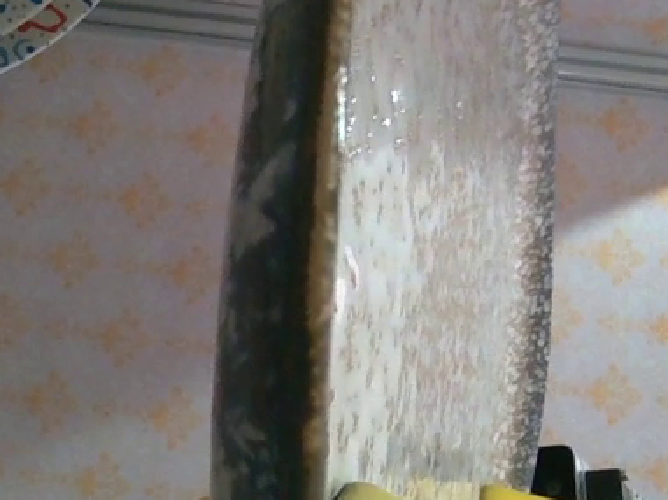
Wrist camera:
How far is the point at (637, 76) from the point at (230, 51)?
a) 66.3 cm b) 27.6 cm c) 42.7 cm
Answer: c
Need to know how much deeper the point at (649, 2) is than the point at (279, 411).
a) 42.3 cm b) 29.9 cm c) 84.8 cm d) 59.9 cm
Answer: d
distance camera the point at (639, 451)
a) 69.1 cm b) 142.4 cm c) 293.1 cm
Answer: a
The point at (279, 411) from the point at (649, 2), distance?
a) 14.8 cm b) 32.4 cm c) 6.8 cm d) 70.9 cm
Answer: d
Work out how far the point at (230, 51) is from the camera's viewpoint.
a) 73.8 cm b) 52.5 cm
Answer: a
